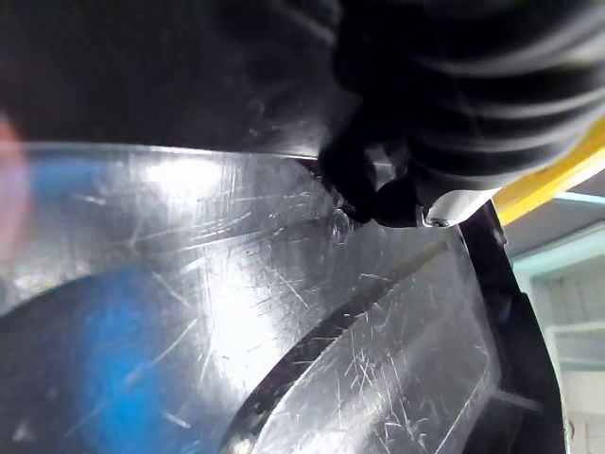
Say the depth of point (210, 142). 86mm
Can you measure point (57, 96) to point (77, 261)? 46mm
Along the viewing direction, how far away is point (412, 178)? 94mm
